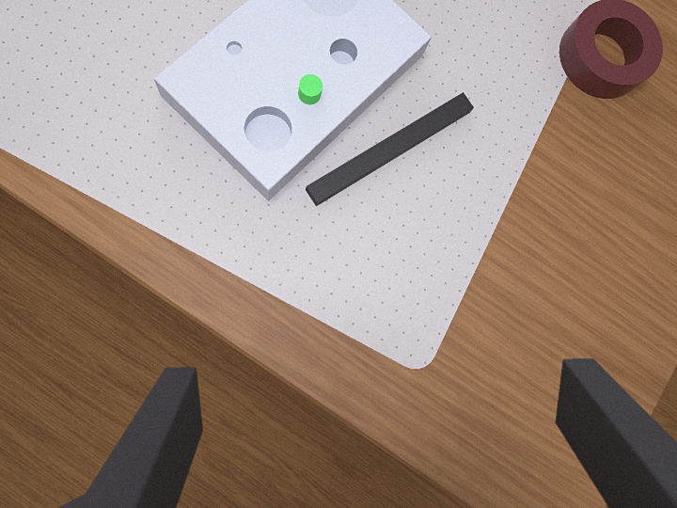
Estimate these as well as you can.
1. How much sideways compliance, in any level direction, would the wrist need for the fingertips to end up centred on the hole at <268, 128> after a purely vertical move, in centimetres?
13
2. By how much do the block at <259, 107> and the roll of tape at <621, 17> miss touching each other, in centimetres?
9
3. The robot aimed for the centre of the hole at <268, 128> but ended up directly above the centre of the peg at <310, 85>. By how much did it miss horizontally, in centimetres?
3
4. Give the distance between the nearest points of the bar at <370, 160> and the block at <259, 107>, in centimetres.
1
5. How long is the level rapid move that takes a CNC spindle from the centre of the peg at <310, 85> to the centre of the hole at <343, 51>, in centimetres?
3
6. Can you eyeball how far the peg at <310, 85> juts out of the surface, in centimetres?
1
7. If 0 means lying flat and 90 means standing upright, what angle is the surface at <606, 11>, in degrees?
0
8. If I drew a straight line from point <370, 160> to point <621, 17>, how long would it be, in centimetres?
18
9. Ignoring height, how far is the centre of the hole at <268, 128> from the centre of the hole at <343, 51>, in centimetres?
6
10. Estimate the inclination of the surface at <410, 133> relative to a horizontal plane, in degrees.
0
